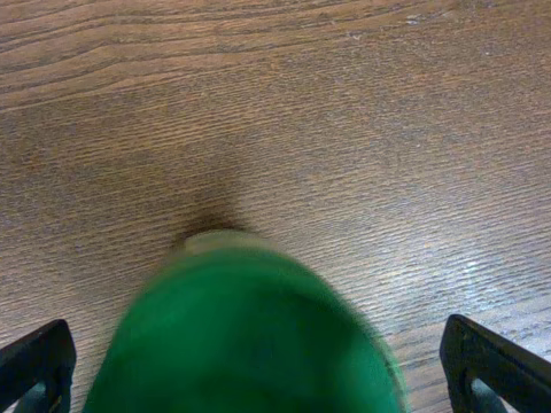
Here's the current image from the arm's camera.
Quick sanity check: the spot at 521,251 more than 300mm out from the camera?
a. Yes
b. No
b

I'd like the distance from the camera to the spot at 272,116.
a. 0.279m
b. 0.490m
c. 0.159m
c

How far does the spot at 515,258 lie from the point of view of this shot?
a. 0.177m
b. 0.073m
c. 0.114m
a

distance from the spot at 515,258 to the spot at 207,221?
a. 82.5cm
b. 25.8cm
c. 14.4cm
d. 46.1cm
c

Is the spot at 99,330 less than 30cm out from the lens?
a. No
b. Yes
b

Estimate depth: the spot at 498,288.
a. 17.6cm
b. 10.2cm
a

